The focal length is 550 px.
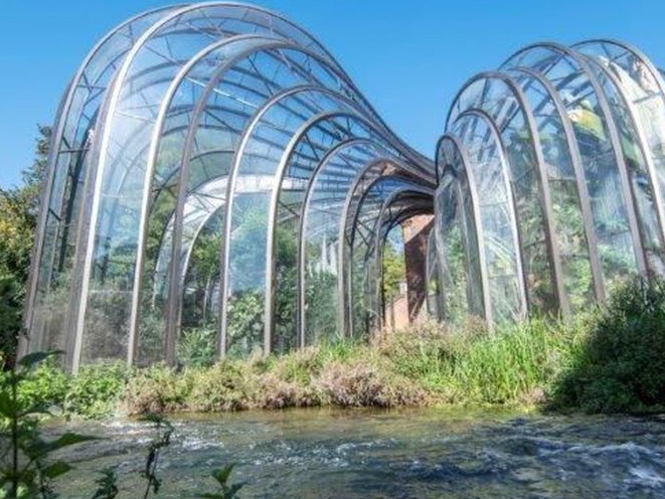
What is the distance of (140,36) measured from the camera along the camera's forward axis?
41.4ft

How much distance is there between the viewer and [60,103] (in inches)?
494

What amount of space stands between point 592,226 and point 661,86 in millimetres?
3136

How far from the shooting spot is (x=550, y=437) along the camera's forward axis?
3.75 metres

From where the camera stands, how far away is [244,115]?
13.9m

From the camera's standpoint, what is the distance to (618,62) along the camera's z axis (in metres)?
10.3

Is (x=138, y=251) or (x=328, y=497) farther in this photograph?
(x=138, y=251)

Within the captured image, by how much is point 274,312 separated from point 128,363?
372 centimetres

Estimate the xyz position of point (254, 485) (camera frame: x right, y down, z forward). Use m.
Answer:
(-0.39, 1.24, 2.96)

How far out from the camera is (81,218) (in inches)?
448

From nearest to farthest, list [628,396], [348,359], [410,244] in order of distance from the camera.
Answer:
[628,396]
[348,359]
[410,244]

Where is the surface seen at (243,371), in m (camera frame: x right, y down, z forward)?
(-1.43, 2.07, 9.55)

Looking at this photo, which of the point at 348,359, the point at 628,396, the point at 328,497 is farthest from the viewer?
the point at 348,359

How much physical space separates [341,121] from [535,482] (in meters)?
14.9

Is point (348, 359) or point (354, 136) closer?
point (348, 359)

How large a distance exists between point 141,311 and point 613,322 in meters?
8.71

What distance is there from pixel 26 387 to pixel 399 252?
21.7 meters

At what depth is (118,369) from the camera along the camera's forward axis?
1066 centimetres

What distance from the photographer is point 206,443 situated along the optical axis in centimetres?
483

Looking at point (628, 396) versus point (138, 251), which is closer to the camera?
point (628, 396)

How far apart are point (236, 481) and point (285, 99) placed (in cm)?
1273

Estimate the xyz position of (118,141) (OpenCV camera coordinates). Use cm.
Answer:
(-432, -224, 1190)

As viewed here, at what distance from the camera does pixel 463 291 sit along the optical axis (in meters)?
11.9
